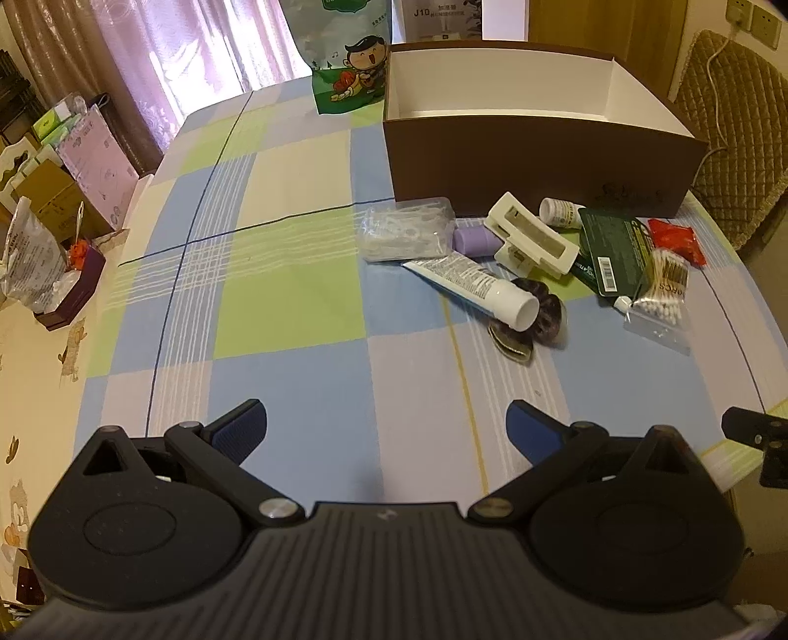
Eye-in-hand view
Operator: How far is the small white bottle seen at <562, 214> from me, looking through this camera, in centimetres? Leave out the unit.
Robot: 31.6
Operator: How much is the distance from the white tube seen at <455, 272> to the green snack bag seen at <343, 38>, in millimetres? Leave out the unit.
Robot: 410
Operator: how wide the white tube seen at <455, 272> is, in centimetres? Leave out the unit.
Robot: 2.8
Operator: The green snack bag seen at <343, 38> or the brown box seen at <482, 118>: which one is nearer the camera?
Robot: brown box
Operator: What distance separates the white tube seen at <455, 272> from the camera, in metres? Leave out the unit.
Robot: 0.288
